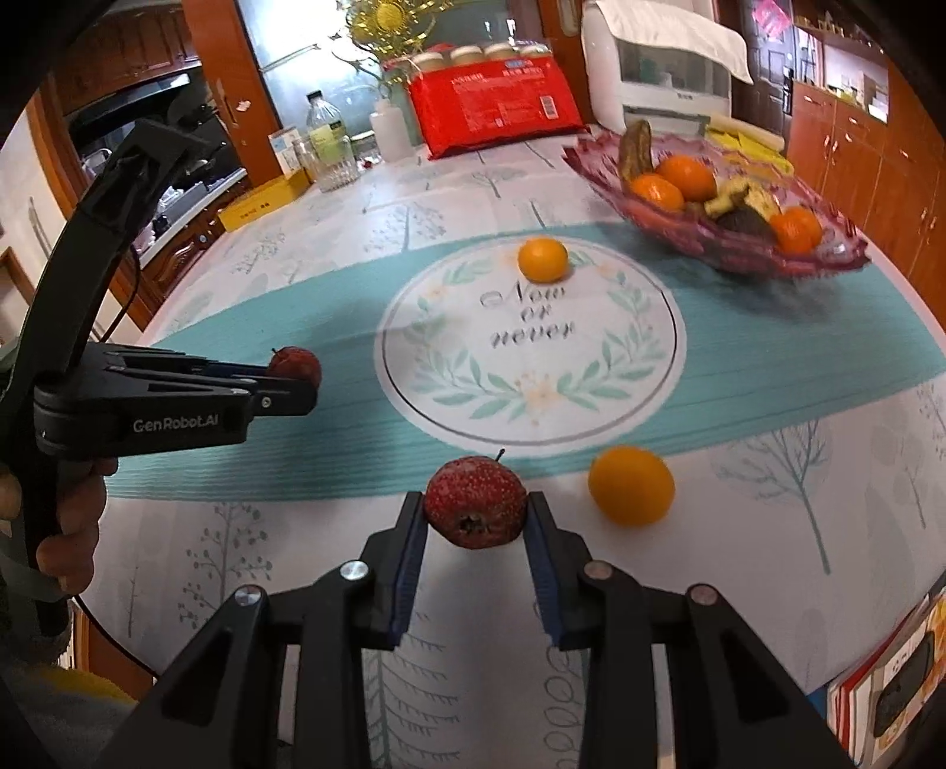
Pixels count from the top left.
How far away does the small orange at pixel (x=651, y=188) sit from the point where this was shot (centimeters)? 18.8 centimeters
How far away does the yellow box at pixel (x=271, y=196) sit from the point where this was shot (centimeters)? 52.4 centimeters
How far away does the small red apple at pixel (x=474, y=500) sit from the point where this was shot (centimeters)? 10.4 centimeters
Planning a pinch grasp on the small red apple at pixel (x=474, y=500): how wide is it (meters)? 0.031 meters
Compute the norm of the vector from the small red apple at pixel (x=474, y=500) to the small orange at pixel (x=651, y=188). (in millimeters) 226 millimeters
